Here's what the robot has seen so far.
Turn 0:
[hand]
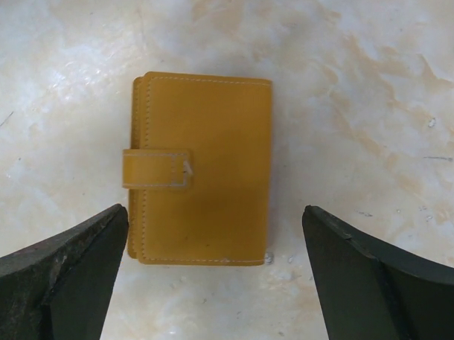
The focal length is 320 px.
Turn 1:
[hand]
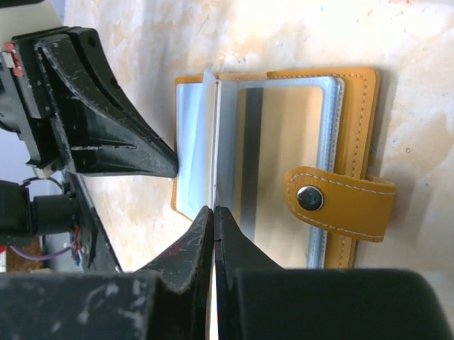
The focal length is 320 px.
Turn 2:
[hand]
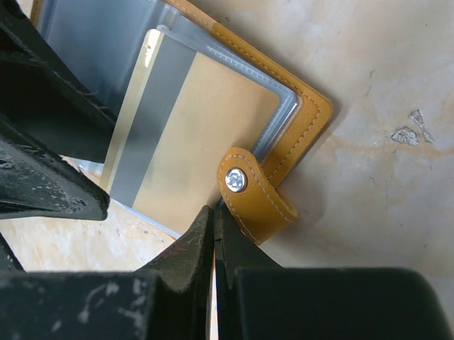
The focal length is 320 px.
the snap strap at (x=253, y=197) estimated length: 3.6 cm
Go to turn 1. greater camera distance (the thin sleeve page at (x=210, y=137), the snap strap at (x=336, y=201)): the thin sleeve page
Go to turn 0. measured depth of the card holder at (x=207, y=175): 17.4 cm
